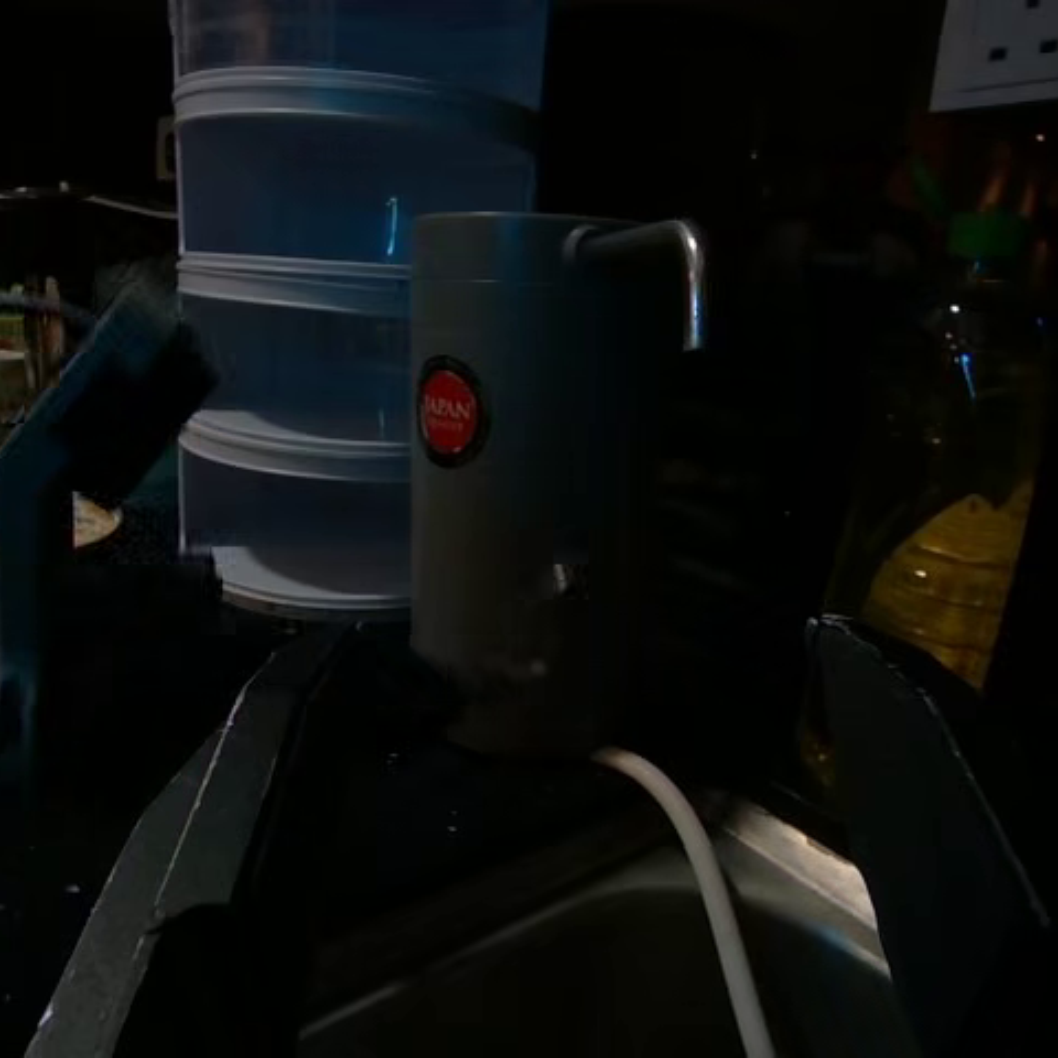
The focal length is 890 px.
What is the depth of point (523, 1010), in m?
0.36
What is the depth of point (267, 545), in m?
0.60
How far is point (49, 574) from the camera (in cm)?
21.1
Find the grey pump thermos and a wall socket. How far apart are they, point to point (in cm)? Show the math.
Grey pump thermos: pixel (519, 519), depth ≈ 38.0 cm
Wall socket: pixel (1012, 51), depth ≈ 38.4 cm
Difference in the image plane ≈ 29.5 cm
Depth difference = 38.4 - 38.0 = 0.4 cm
Total distance = sqrt(difference in the image plane^2 + depth difference^2) = sqrt(29.5^2 + 0.4^2) = 29.5 cm
